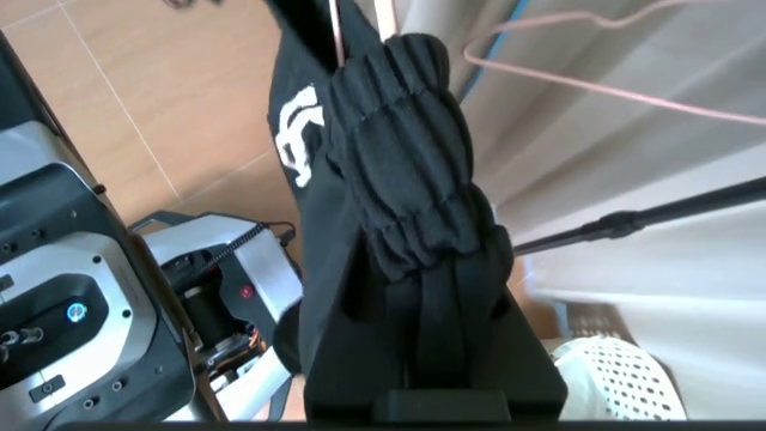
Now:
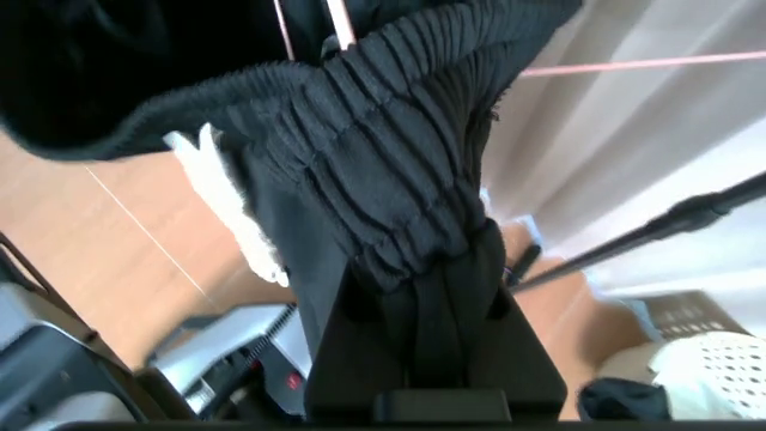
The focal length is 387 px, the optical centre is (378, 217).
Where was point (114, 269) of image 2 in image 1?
[92, 148]
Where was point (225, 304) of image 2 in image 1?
[196, 209]
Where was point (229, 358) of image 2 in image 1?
[191, 258]
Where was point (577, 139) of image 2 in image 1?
[554, 146]
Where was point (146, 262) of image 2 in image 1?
[126, 150]
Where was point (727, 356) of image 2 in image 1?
[616, 362]
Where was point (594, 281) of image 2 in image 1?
[531, 279]
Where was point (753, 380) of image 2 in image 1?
[629, 384]
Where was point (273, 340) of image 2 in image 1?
[236, 251]
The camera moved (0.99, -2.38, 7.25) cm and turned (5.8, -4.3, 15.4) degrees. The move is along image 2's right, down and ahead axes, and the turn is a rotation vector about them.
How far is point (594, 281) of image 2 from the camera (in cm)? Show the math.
Match in image 1: (531, 279)
Lens distortion: small
With the camera's turn undone = (531, 279) rotated by (-5.8, 4.3, -15.4) degrees = (585, 273)
Parallax in x = 585 − 594 = -9 px, too small to triangulate
Depth ≈ 118.8 cm
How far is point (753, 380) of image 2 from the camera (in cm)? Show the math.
Match in image 1: (629, 384)
Lens distortion: small
With the camera's turn undone = (629, 384) rotated by (-5.8, 4.3, -15.4) degrees = (730, 358)
Parallax in x = 730 − 753 = -23 px
Pixels from centre = 730 − 378 = 352 px
Depth = (focal length × move right − pixels from centre × move ahead) / parallax = (387 × 0.99 − 352 × 7.25) / (-23) = (383.13 − 2552) / (-23) = -2168.87 / (-23) = 94.3 cm
